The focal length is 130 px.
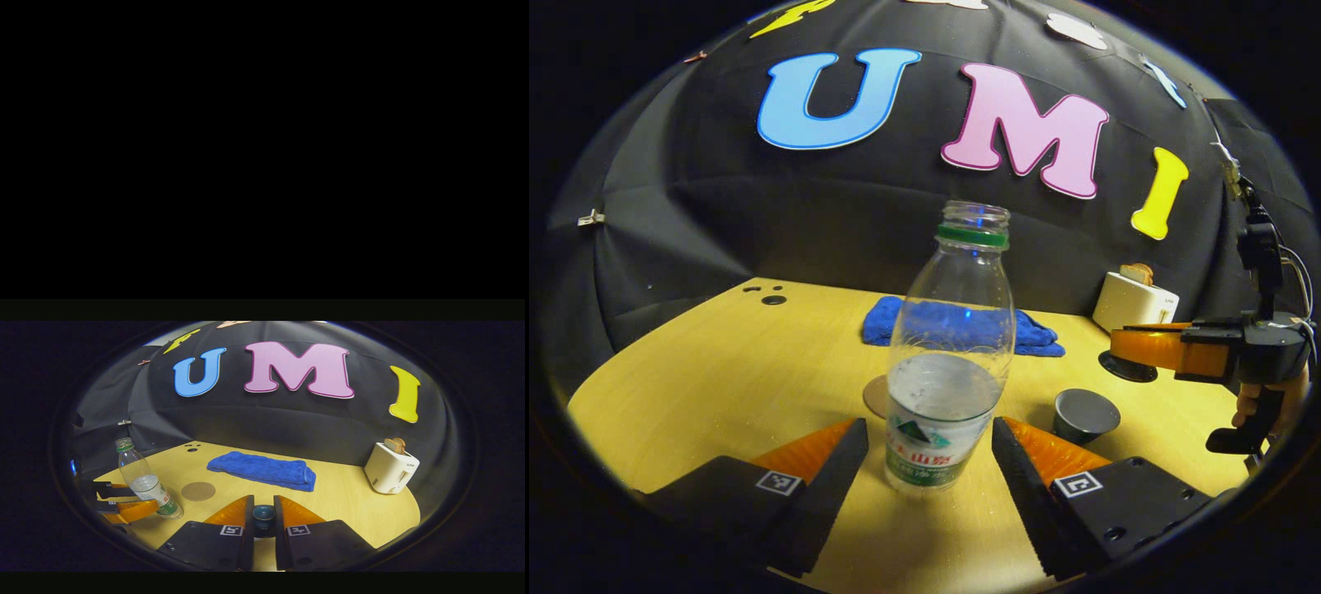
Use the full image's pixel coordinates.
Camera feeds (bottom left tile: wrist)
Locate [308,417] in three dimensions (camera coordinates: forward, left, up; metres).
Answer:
(0.425, -0.159, 0.127)

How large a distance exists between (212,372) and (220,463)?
1.367 ft

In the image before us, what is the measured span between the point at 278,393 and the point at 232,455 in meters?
0.30

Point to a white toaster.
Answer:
(390,467)

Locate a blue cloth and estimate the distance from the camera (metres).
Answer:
(264, 469), 0.405 metres

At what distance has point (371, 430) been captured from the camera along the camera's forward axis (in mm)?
358

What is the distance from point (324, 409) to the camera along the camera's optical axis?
0.39m

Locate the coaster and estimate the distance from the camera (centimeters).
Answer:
[198,490], 31.0 centimeters

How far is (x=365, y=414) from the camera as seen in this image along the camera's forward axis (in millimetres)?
341

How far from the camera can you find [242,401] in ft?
1.51

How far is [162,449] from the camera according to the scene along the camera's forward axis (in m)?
0.67

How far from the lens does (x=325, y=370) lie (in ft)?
1.04

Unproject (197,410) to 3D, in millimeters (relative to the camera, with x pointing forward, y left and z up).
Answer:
(543, 314, 209)

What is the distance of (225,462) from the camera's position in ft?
1.42

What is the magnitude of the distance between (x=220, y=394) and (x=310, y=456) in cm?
46.5

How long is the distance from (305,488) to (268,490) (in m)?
0.10

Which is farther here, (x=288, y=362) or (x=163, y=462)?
(x=163, y=462)

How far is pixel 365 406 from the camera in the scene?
326mm

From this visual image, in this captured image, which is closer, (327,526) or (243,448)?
(327,526)

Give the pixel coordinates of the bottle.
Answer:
(145,485)

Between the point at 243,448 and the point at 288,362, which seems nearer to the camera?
the point at 288,362
